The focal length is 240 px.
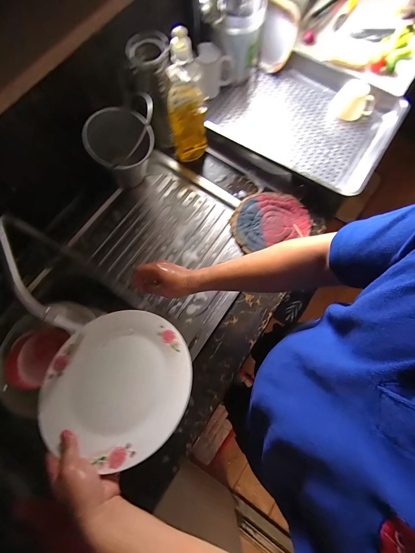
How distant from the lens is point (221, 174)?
0.675m

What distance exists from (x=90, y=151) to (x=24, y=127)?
153 millimetres

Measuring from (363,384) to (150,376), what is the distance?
0.326 metres

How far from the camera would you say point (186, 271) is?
1.590 feet

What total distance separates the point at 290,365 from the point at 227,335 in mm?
245

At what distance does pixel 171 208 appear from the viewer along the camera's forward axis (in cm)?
62.0

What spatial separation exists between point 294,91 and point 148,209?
57.0cm

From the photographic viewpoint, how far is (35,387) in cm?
44.7

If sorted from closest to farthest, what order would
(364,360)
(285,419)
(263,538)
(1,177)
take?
(364,360) < (285,419) < (1,177) < (263,538)

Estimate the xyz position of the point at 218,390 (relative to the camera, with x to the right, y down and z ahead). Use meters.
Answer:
(0.024, 0.250, 0.528)

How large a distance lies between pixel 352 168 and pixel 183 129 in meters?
0.459

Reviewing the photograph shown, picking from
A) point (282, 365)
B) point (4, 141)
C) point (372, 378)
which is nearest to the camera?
point (372, 378)

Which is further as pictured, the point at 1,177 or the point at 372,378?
the point at 1,177

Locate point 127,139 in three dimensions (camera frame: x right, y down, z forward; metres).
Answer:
(-0.190, -0.326, 0.575)

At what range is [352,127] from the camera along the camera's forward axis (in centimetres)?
69.0

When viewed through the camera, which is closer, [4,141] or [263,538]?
[4,141]

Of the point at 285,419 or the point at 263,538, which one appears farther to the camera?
the point at 263,538

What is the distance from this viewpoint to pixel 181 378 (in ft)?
1.349

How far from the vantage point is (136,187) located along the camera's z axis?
657 mm

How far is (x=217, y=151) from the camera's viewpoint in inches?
26.29

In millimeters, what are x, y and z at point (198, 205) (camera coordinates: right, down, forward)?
(-25, -190, 649)

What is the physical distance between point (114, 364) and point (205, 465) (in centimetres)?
109.3

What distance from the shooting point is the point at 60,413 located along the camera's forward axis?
1.263ft
